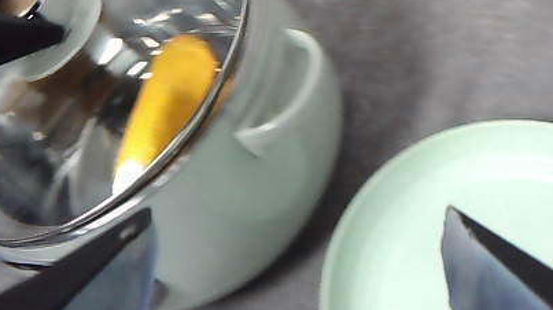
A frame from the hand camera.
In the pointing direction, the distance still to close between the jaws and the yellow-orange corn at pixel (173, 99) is 11 in.
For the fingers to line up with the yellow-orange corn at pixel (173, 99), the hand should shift 3 in to the left.
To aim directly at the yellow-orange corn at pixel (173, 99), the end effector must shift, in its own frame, down.
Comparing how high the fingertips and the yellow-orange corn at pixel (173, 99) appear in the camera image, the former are lower.
